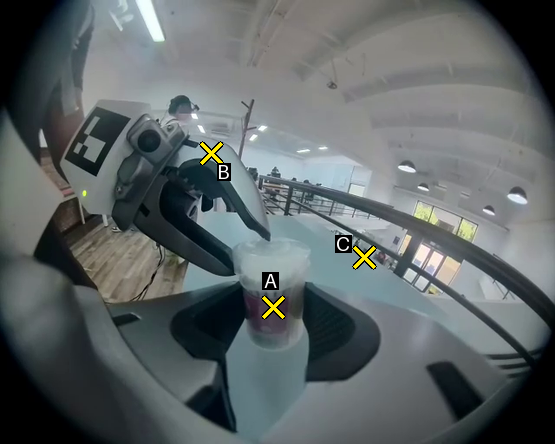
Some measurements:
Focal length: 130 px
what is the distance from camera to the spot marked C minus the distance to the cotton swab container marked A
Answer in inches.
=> 17.7 in.
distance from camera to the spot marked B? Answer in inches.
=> 3.4 in.
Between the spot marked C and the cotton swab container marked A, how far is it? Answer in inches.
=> 24.0 in.
